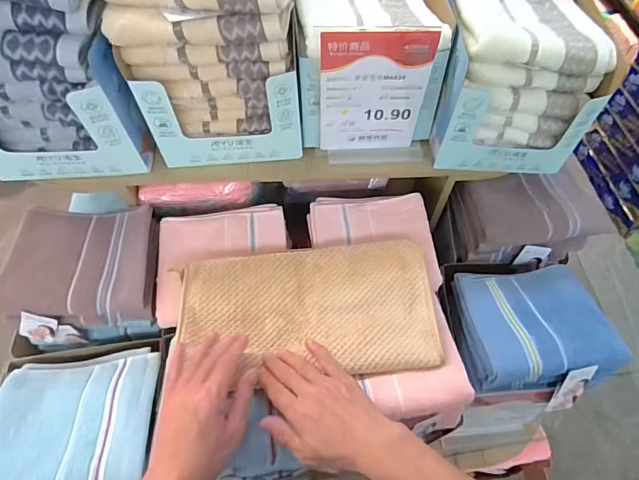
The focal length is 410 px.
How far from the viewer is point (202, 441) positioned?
1.384 feet

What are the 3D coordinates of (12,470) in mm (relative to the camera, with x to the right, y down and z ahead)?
(-340, 256, 500)

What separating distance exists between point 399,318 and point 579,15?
49.3cm

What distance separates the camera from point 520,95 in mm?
522

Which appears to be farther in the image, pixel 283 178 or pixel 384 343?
pixel 283 178

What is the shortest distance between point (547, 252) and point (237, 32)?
0.554 m

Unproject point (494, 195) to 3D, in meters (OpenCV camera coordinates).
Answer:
(0.275, -0.070, 0.628)

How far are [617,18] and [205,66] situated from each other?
242.3 centimetres

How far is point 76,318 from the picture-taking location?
0.595 metres

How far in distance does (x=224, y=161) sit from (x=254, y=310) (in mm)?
226

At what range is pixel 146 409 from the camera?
53.9 centimetres

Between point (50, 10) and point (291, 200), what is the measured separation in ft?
1.405

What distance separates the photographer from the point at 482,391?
571mm

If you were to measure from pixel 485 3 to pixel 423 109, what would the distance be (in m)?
0.161

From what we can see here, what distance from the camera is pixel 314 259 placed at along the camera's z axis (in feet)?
1.931

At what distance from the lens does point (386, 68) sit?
0.507 metres

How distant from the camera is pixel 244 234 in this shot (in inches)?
25.15

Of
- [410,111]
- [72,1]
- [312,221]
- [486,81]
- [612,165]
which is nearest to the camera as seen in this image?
[72,1]

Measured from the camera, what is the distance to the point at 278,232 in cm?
63.6

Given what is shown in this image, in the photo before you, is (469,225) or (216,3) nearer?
(216,3)

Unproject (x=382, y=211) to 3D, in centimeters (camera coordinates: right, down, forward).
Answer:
(10.1, -4.6, 65.4)

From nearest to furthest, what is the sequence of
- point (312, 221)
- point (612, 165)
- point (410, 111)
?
point (410, 111)
point (312, 221)
point (612, 165)

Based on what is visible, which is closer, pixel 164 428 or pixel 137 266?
pixel 164 428
